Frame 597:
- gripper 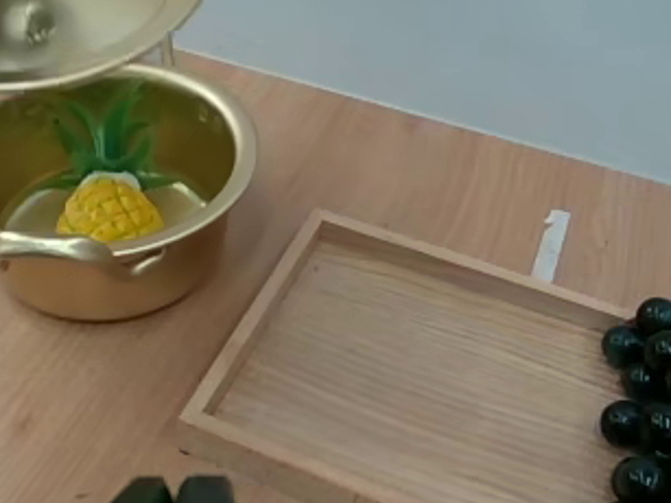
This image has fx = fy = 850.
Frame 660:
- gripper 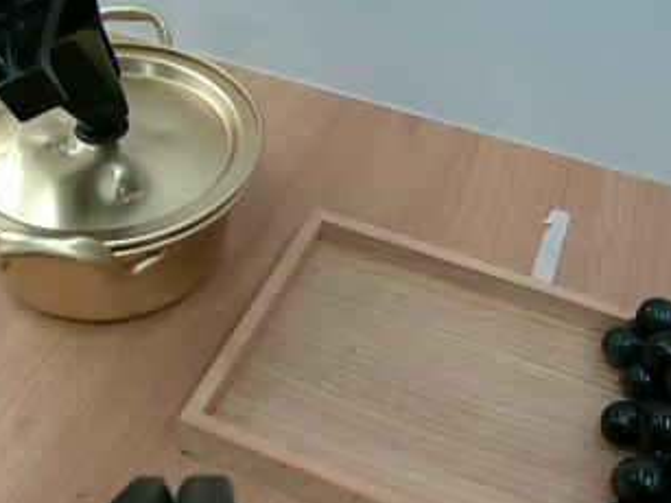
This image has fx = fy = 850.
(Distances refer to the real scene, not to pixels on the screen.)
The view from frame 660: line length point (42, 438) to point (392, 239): 207 mm
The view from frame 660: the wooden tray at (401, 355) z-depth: 428 mm
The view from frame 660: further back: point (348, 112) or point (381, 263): Point (348, 112)
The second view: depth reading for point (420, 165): 554 mm
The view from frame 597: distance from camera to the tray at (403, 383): 414 mm
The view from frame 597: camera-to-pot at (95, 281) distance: 395 mm
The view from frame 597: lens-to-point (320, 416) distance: 397 mm
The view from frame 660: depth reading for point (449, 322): 445 mm
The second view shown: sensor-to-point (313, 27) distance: 580 mm
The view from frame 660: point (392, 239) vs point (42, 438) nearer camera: Point (42, 438)
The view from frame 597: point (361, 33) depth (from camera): 571 mm
